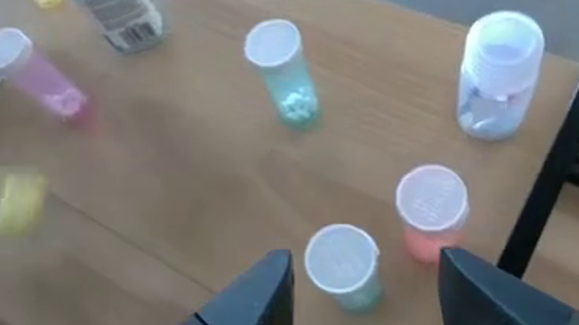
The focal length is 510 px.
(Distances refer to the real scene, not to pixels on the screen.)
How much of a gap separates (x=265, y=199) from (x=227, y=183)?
24 mm

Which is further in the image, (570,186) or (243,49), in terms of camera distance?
(570,186)

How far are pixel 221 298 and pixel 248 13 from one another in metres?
0.279

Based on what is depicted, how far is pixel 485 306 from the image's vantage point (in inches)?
3.16

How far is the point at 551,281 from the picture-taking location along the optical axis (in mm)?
359

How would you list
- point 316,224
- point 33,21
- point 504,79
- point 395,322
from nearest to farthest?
point 504,79
point 395,322
point 316,224
point 33,21

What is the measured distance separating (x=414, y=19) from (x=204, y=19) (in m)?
0.134

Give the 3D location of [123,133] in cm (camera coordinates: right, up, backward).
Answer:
(-9.8, 1.7, -31.4)

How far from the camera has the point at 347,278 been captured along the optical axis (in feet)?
0.604

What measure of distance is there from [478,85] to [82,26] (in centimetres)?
27.2

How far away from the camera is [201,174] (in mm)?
289

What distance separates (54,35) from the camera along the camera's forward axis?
14.30 inches

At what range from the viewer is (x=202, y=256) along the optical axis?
267mm

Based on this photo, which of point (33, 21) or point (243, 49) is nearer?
point (243, 49)

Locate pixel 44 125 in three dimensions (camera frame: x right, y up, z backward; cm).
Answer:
(-15.2, 2.3, -33.1)

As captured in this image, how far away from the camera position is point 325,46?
1.007 feet

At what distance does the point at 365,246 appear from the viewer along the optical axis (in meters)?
0.188
